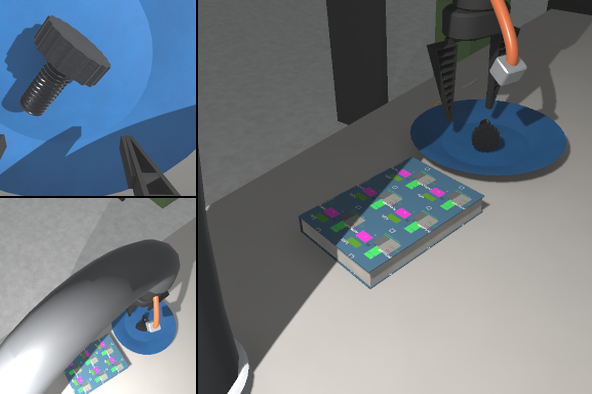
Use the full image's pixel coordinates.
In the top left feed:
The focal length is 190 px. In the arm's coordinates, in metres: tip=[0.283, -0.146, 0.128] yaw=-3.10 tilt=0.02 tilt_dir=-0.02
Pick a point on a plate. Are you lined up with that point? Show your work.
Plate: at (83, 120)
Spot straight below the gripper: (68, 108)
Offset right in the picture ≈ 0.011 m
Offset up in the picture ≈ -0.009 m
Picture right, in the arm's axes = (cos(yaw), sin(yaw)) = (cos(-3.10), sin(-3.10)) = (-0.999, -0.042)
Picture up, in the arm's axes = (-sin(yaw), cos(yaw)) = (0.042, -0.999)
Move = offset right × picture right + offset up × picture up = 0.011 × (-0.999, -0.042) + (-0.009) × (0.042, -0.999) = (-0.011, 0.009) m
New position = tip + move = (0.283, -0.146) + (-0.011, 0.009) = (0.272, -0.137) m
Distance to move = √((-0.011)² + 0.009²) = 0.014 m
Lined up (within 0.02 m)? 0.014 < 0.02, so yes
